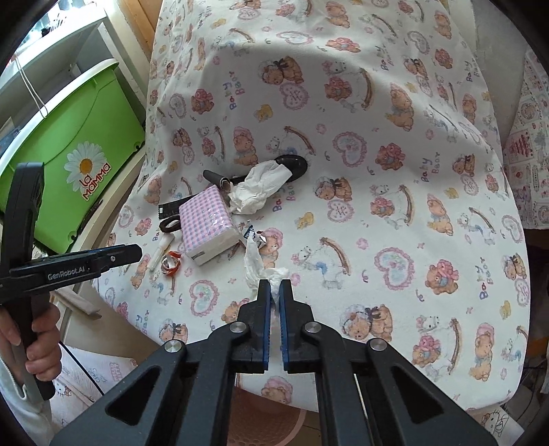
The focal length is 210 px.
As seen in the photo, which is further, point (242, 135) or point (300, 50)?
point (242, 135)

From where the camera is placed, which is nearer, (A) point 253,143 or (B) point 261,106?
(B) point 261,106

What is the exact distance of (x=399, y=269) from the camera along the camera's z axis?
0.14 metres

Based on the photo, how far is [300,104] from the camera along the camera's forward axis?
0.563 feet

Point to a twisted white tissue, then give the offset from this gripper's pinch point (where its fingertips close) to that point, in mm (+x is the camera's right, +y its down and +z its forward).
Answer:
(256, 264), offset (-15, -11, 27)

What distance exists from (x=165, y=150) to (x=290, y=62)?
203mm

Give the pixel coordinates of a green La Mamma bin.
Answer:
[86, 137]

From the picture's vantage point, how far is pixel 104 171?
0.36 m

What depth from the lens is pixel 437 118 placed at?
0.13m

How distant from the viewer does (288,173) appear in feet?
0.67

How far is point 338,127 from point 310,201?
3.15 inches

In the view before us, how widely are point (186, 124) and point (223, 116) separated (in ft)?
0.21

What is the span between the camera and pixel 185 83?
0.19 metres

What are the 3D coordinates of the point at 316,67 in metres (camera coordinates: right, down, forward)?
(0.036, -0.140, 0.137)

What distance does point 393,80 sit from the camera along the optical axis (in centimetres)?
13.4

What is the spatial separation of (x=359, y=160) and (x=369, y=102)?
6.1 cm

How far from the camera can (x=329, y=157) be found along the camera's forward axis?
0.651ft

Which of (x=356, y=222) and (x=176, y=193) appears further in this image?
(x=176, y=193)

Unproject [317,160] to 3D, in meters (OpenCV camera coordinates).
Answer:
(0.044, -0.072, 0.206)
